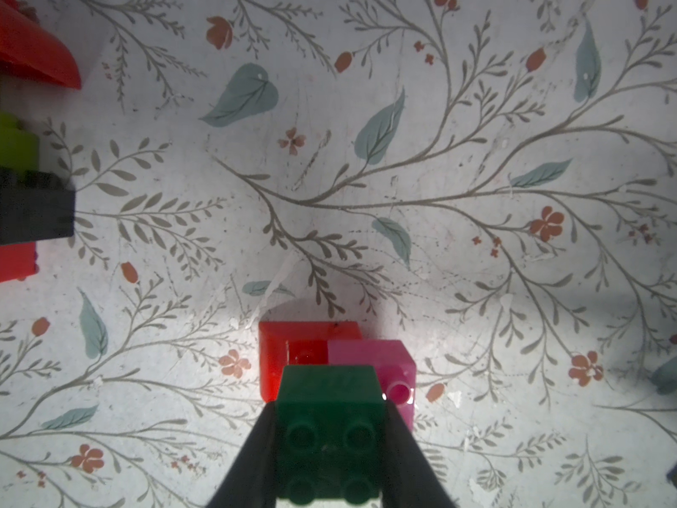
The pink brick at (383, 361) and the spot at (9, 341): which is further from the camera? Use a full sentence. Of the pink brick at (383, 361) and the spot at (9, 341), the more distant from the viewpoint is the spot at (9, 341).
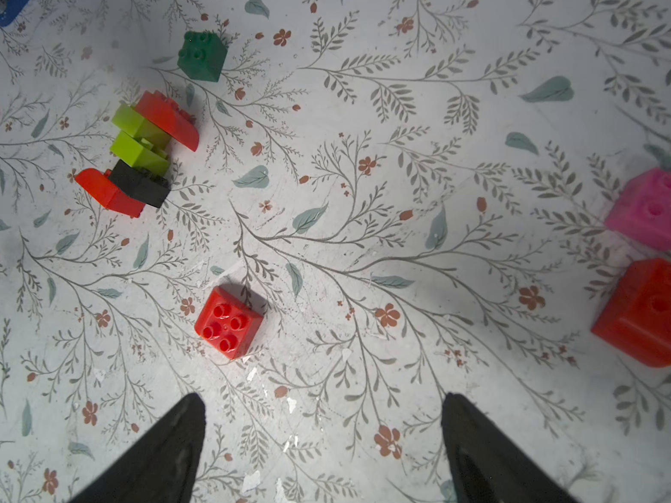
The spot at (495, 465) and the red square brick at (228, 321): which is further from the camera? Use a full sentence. Of the spot at (495, 465) and the red square brick at (228, 321), the more distant from the viewpoint is the red square brick at (228, 321).
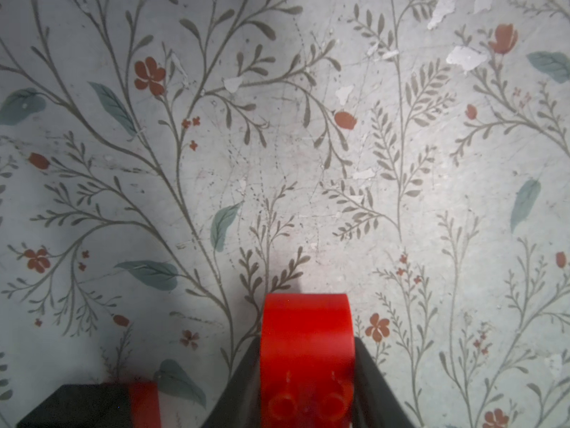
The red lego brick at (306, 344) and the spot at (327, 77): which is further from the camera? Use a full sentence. Of the red lego brick at (306, 344) and the spot at (327, 77), the more distant from the viewpoint is the spot at (327, 77).
